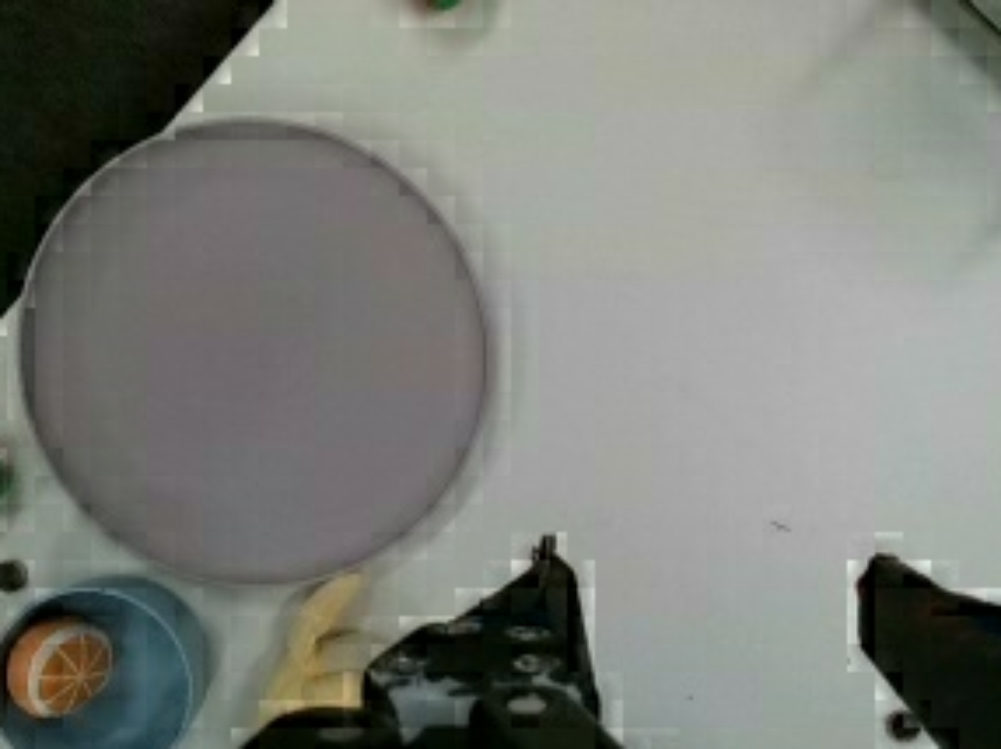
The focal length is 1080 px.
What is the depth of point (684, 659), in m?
0.55
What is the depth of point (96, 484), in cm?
53.1
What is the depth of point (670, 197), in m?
0.55
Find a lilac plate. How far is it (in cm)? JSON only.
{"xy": [253, 351], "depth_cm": 53.5}
